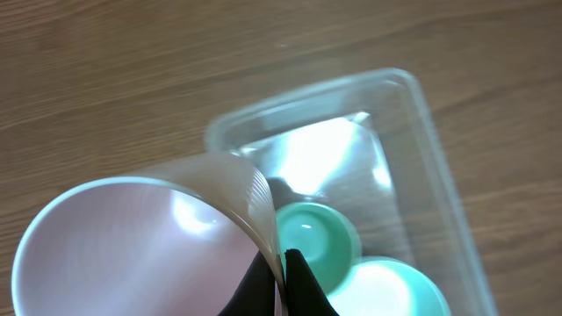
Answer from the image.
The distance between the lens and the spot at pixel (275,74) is 34.6 centimeters.
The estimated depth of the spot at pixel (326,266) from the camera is 29.4 centimeters.
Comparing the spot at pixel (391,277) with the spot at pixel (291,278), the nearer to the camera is the spot at pixel (291,278).
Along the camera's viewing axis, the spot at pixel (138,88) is 34.6 centimeters out.
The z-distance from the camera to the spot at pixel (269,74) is 34.6 centimeters.
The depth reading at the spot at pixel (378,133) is 33.7 centimeters.
